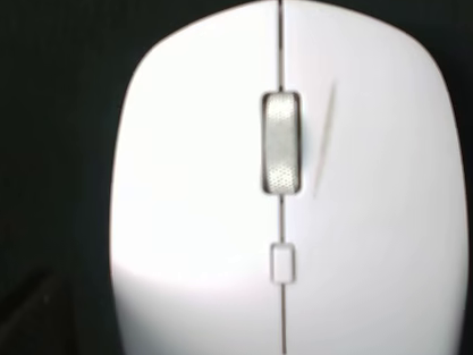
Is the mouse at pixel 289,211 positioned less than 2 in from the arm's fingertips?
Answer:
yes
